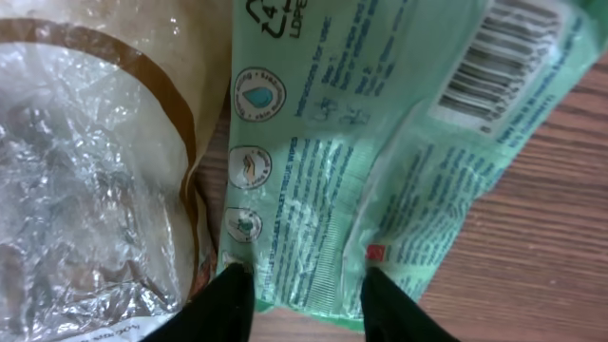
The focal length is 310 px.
Mirror the photo across its vertical centre line. From the barcode, which way is the green wipes packet @ (397, 93) now, left or right?
right
Moving a pointer leftward across the image, is the green wipes packet @ (397, 93) reached after the barcode?
yes
